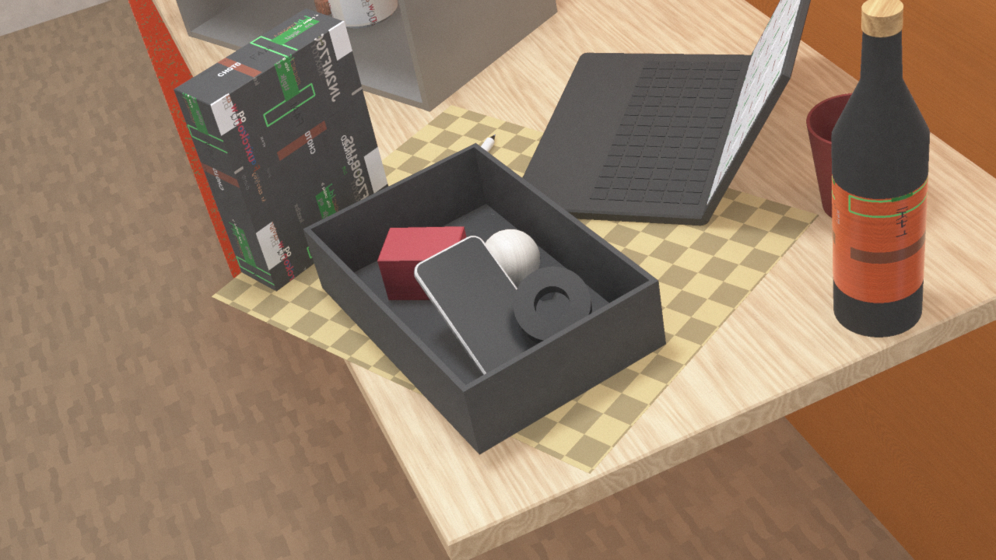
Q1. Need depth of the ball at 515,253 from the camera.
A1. about 1.26 metres

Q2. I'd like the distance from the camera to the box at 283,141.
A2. about 1.29 metres

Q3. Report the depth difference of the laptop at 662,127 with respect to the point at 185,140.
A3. about -1.29 metres

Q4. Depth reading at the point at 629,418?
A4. about 1.14 metres

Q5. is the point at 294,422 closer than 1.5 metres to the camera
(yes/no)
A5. no

